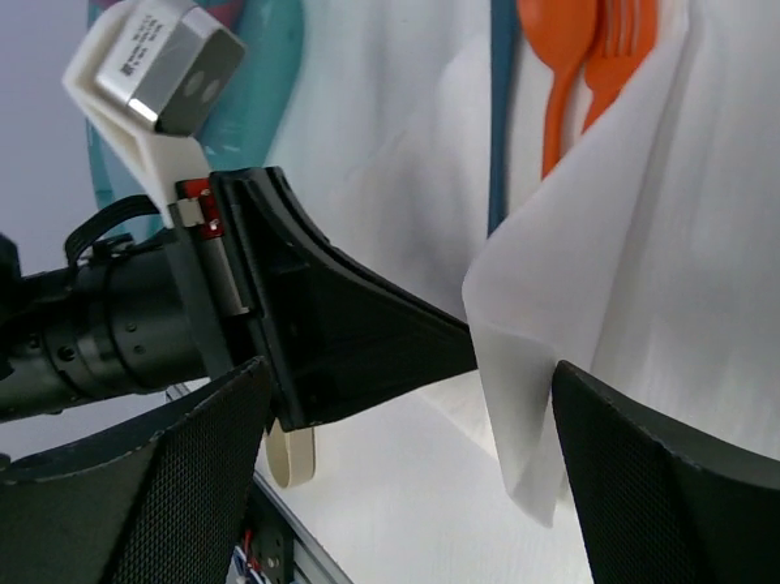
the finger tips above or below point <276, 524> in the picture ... above
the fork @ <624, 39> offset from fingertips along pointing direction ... 90 millimeters
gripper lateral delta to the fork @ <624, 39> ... 68 millimeters right
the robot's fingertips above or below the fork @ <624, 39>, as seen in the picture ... below
